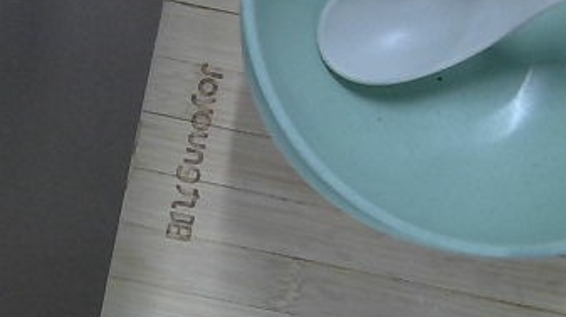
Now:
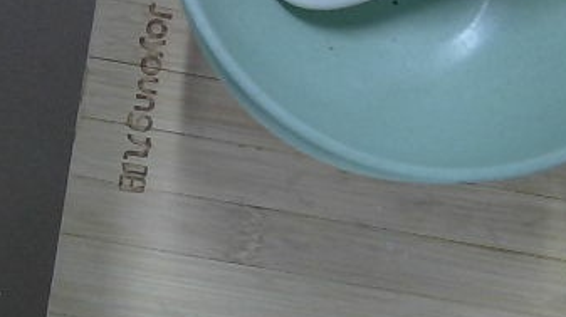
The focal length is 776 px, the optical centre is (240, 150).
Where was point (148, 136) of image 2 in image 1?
[196, 188]
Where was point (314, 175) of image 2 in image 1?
[352, 230]
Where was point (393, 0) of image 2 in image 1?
[439, 77]
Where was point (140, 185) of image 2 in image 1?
[186, 233]
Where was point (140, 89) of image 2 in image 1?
[190, 143]
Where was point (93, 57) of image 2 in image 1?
[146, 112]
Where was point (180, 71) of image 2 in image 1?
[229, 127]
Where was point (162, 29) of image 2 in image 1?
[212, 87]
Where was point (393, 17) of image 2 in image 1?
[438, 92]
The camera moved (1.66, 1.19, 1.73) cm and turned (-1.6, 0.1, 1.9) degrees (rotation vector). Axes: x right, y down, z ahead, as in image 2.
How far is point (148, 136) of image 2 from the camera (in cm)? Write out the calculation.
In image 1: (196, 188)
Lens distortion: small
Corrected for the turn = (196, 188) rotated by (1.6, -0.1, -1.9) degrees = (196, 168)
Parallax in x = 196 - 148 = 48 px
Pixels from centre = 196 - 240 = -44 px
Depth = (focal length * move right - pixels from centre * move ahead) / parallax = (776 * 1.66 - (-44) * 1.73) / 48 = (1288.16 - (-76.12)) / 48 = 1364.28 / 48 = 28.4 cm
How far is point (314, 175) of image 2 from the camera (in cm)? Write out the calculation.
In image 1: (352, 230)
Lens distortion: small
Corrected for the turn = (352, 230) rotated by (1.6, -0.1, -1.9) degrees = (353, 204)
Parallax in x = 353 - 314 = 39 px
Pixels from centre = 353 - 240 = 113 px
Depth = (focal length * move right - pixels from centre * move ahead) / parallax = (776 * 1.66 - 113 * 1.73) / 39 = (1288.16 - 195.49) / 39 = 1092.67 / 39 = 28.0 cm
